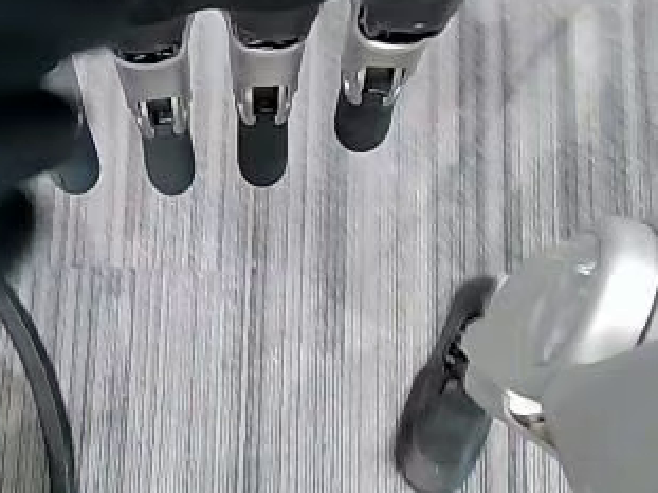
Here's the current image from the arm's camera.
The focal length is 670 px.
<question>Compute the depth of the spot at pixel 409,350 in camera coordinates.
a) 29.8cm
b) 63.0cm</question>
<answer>b</answer>
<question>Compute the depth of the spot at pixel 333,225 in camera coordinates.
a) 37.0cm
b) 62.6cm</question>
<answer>b</answer>
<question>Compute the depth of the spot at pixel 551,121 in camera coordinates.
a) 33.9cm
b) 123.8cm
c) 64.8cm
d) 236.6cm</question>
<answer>c</answer>
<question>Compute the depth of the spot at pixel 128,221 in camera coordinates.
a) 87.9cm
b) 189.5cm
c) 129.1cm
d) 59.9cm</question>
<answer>d</answer>
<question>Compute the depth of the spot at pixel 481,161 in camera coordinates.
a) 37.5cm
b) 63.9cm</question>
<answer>b</answer>
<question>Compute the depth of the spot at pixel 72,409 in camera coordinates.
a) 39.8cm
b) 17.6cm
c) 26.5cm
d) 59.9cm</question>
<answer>d</answer>
